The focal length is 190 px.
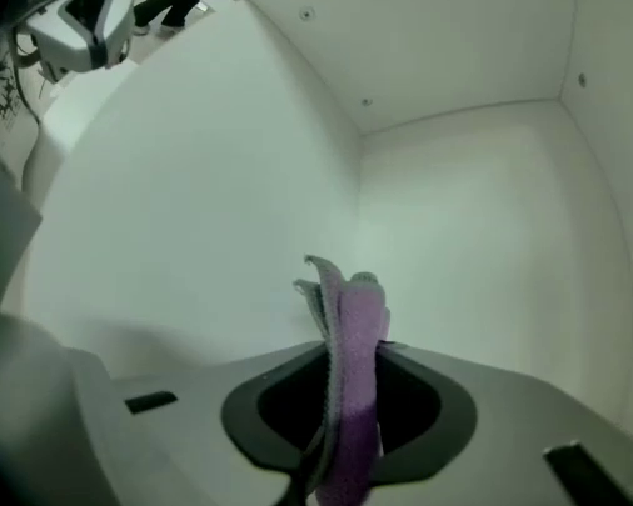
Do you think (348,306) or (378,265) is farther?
(378,265)

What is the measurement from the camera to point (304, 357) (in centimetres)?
8.2

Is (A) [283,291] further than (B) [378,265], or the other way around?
(B) [378,265]

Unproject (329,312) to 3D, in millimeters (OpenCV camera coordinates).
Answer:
(7, 32, 99)

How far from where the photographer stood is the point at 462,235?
0.503 feet

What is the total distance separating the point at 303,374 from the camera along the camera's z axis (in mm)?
72

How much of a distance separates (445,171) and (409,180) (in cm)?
4.5

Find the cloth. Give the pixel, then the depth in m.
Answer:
[354, 346], 0.089 m

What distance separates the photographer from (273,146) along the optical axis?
0.452 ft

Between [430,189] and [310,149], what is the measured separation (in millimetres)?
141

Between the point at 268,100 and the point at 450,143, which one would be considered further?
the point at 450,143

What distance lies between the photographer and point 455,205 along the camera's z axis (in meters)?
0.16

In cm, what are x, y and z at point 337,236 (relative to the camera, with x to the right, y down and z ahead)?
(2.2, -1.8, 20.2)

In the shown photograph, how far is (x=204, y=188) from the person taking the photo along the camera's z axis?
0.332 ft

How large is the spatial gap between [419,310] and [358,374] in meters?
0.12

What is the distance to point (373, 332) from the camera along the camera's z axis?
0.09m

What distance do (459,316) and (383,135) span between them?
26.0 cm

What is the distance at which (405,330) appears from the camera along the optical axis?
0.560 feet
